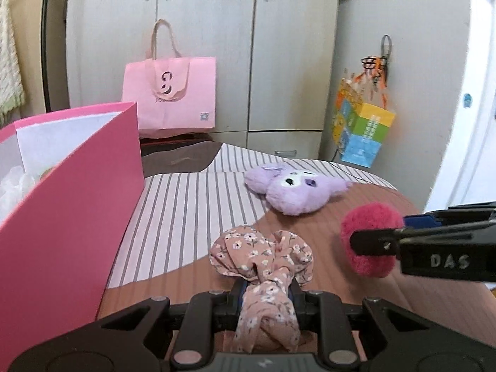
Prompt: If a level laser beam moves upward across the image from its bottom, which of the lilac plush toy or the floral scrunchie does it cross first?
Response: the floral scrunchie

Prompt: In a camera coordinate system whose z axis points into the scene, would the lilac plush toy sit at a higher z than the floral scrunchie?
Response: yes

